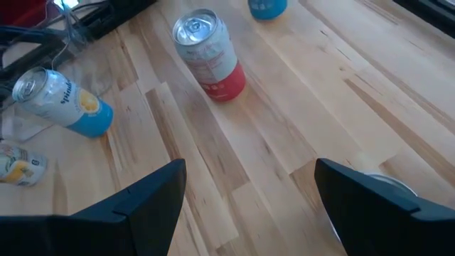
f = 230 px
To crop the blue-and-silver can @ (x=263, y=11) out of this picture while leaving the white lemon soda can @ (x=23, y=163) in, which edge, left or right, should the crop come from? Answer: right
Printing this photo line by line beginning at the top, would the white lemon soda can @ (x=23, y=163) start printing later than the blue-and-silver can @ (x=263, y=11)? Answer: yes
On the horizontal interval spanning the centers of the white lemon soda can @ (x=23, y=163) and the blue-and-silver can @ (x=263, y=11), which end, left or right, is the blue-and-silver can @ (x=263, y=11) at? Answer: right
